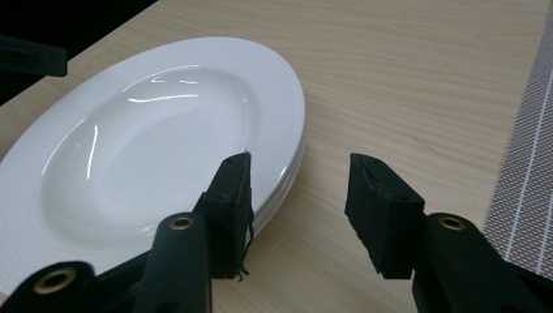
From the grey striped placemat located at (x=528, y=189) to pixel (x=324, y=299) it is 0.134 m.
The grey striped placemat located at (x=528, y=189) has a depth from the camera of 0.163 m.
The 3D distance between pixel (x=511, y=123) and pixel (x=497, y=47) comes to 0.087 m.
